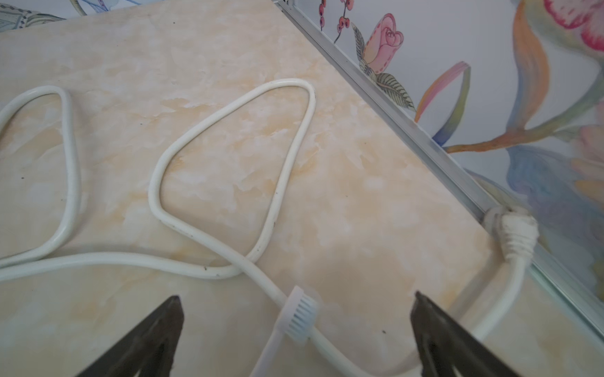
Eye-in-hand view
Pick the nearer of pixel (x=369, y=127) and pixel (x=505, y=243).

Pixel (x=505, y=243)

Pick the nearer of pixel (x=478, y=104) and pixel (x=257, y=318).

Pixel (x=257, y=318)

Pick the nearer of pixel (x=219, y=121) and pixel (x=356, y=375).

Pixel (x=356, y=375)

How far does the camera sit from pixel (x=472, y=169)? Use cm. Roughly is fine. Don't use digits.

Twenty-six centimetres

I'm wondering how far pixel (x=472, y=169) is from pixel (x=478, y=104). Use cm. Roughly is fine. Don't use digits.

Seven centimetres

How far is pixel (x=257, y=318) from pixel (x=356, y=375)? Use cm. Roughly is fine. Don't use digits.

Six centimetres

